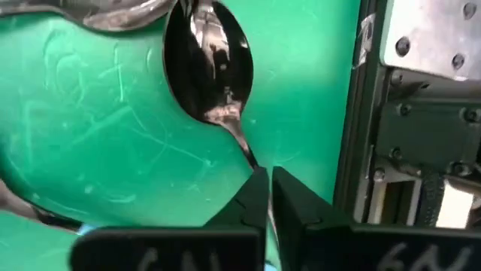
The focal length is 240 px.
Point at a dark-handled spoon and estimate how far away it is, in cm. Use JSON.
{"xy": [207, 56], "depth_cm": 10.6}
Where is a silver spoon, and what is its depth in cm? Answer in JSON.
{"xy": [104, 15], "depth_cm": 9.2}
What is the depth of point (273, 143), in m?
0.136
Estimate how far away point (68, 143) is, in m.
0.098
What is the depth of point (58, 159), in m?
0.097
